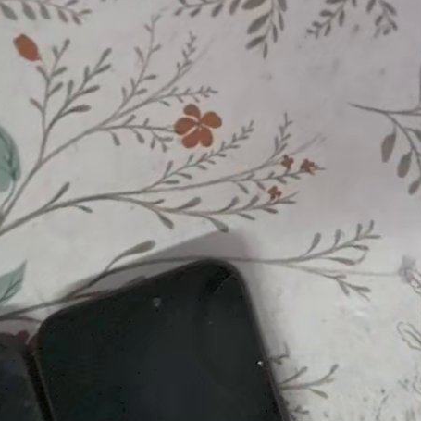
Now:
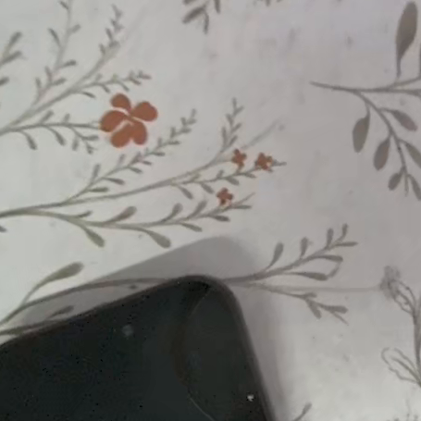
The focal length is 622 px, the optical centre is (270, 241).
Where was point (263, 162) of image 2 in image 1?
[307, 166]
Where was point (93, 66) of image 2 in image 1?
[170, 80]
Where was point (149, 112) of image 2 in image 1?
[215, 120]
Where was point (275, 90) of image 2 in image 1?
[319, 108]
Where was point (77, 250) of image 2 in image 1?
[150, 230]
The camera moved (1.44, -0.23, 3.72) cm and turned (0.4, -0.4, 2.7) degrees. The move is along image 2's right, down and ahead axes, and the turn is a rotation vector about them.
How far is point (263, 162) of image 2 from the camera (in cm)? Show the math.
Match in image 1: (307, 166)
Lens distortion: small, but non-square pixels can throw off triangulation
Estimated depth ≈ 16.5 cm
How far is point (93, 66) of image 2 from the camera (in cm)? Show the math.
Match in image 1: (170, 80)
Lens distortion: small, but non-square pixels can throw off triangulation
Estimated depth ≈ 17.0 cm
